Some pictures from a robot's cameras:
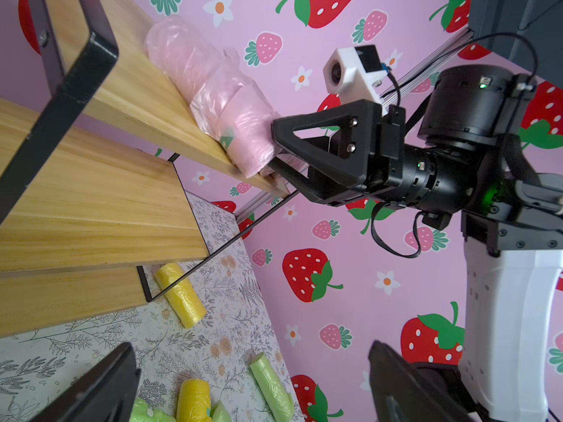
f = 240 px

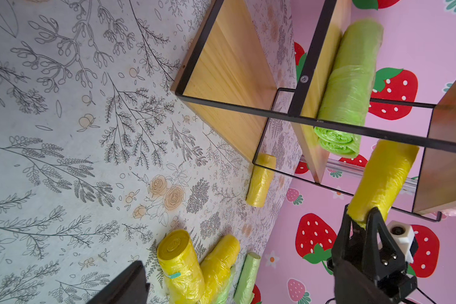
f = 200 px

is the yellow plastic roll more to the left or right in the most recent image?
right
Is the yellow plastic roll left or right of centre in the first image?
left
